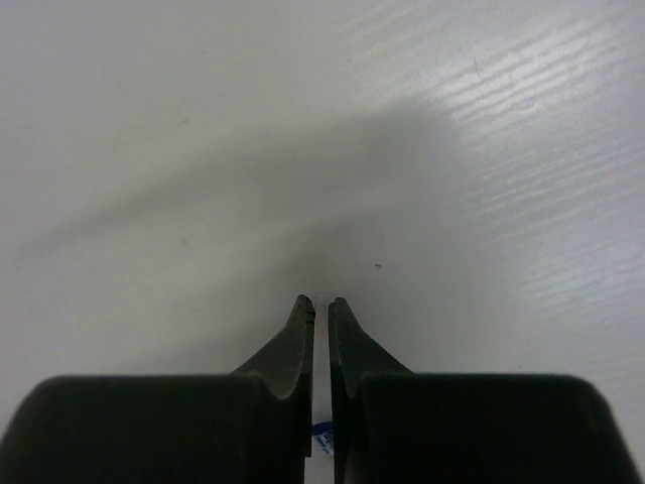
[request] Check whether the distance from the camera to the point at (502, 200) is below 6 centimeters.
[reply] no
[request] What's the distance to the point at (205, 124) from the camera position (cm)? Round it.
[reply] ~15 centimeters
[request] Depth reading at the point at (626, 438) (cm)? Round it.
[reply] ~15 centimeters
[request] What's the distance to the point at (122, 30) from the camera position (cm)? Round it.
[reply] ~15 centimeters
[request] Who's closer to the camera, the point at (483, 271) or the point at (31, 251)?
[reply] the point at (483, 271)
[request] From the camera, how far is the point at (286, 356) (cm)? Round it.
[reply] ~9 centimeters
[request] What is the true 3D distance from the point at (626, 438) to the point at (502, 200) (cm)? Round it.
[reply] ~10 centimeters
